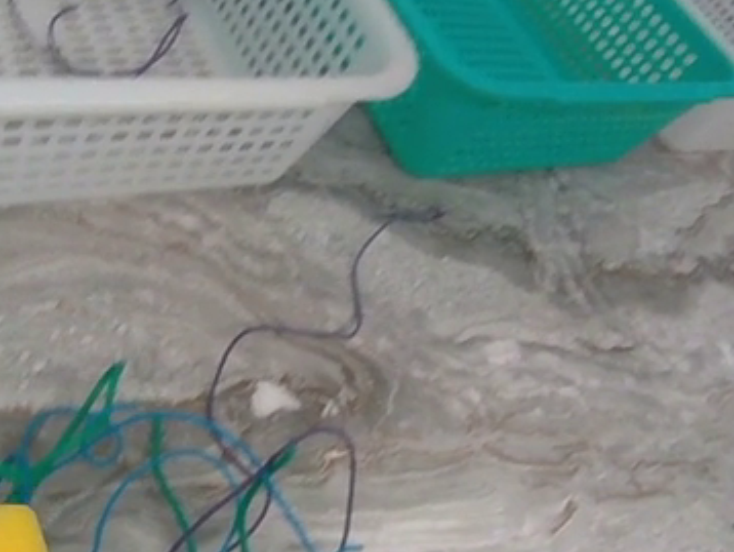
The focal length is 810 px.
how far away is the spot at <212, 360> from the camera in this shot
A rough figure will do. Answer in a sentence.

The distance from the camera to the spot at <212, 360> is 37 cm.

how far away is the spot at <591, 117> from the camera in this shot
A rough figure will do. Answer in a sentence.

The distance from the camera to the spot at <591, 117> is 48 cm.

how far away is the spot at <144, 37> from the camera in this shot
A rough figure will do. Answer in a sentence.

The distance from the camera to the spot at <144, 37> is 48 cm.

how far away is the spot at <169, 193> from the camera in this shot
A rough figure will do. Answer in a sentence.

The distance from the camera to the spot at <169, 193> is 42 cm.

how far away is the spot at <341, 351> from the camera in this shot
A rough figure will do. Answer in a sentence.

The distance from the camera to the spot at <341, 351> is 39 cm.

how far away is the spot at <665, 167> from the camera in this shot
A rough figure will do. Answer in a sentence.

The distance from the camera to the spot at <665, 167> is 61 cm.

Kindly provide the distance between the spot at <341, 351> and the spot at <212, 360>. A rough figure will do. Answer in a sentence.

The 3D distance between the spot at <341, 351> and the spot at <212, 360> comes to 6 cm.

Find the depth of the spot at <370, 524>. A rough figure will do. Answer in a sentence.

From where the picture was taken, the spot at <370, 524> is about 34 cm away.

